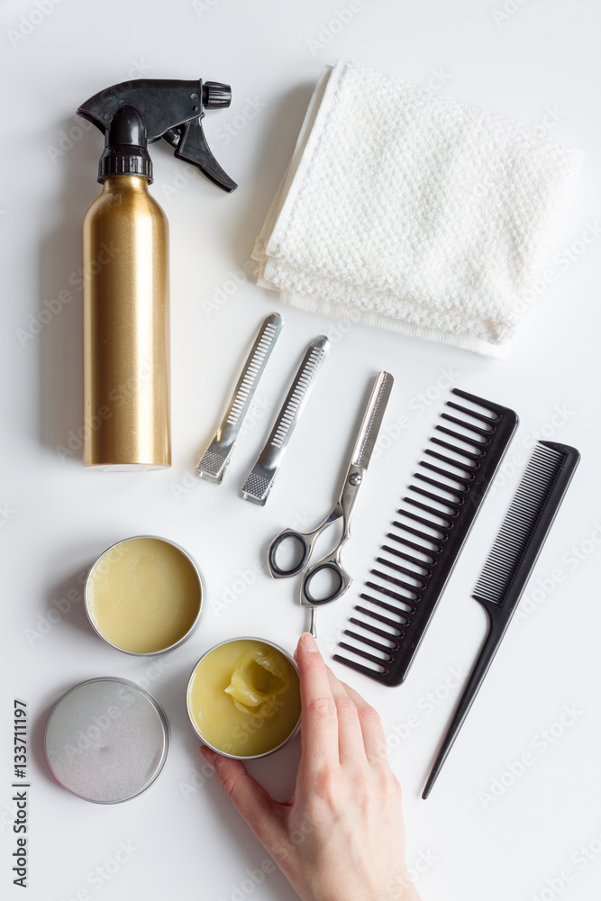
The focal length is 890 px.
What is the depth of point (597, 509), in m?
0.55
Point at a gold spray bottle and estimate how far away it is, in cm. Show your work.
Location: (134, 266)
Edge pixels: (115, 468), (153, 82)
Size in the image = sqrt((153 - 115)**2 + (468 - 82)**2) = 388 px
Actual size ~ 22.0 cm
Depth = focal length * actual size / size in the image = 890 * 22.0 / 388 = 50.5 cm
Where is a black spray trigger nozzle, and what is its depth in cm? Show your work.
Location: (157, 123)
Edge pixels: (79, 114), (227, 105)
Size in the image = sqrt((227 - 79)**2 + (114 - 105)**2) = 148 px
Actual size ~ 8.5 cm
Depth = focal length * actual size / size in the image = 890 * 8.5 / 148 = 51.1 cm
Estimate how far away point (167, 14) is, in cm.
54.1
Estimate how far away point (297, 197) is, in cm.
51.4
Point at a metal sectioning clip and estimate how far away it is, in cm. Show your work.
Location: (240, 403)
Edge pixels: (207, 480), (276, 313)
Size in the image = sqrt((276 - 207)**2 + (480 - 313)**2) = 181 px
Actual size ~ 11.0 cm
Depth = focal length * actual size / size in the image = 890 * 11.0 / 181 = 54.1 cm
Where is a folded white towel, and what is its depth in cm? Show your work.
Location: (413, 213)
Edge pixels: (280, 191), (548, 232)
Size in the image = sqrt((548 - 280)**2 + (232 - 191)**2) = 271 px
Actual size ~ 15.6 cm
Depth = focal length * actual size / size in the image = 890 * 15.6 / 271 = 51.2 cm
